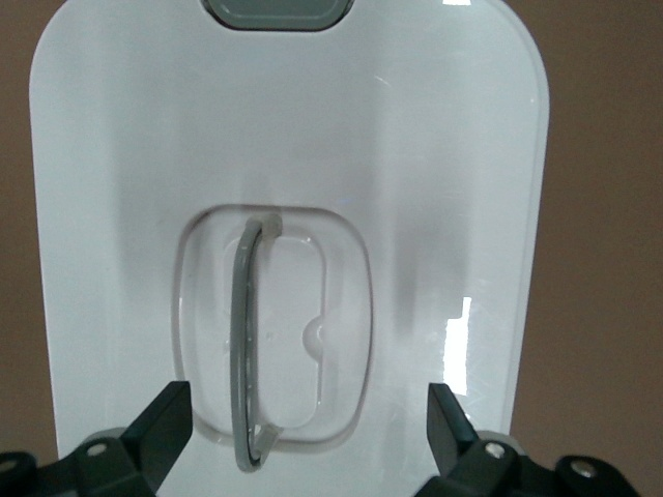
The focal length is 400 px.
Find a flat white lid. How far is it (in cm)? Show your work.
Position in the image: (290, 154)
Endpoints: (39, 248), (534, 248)
Size in pixels = 534 - 39 = 495 px
True size ~ 23.6 cm
Distance from the camera = focal length * true size / size in pixels = 400 * 23.6 / 495 = 19.1 cm
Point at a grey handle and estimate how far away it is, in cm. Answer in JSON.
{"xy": [244, 342], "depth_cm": 17.2}
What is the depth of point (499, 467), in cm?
9.8
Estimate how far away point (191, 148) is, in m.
0.181
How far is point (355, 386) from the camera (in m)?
0.200
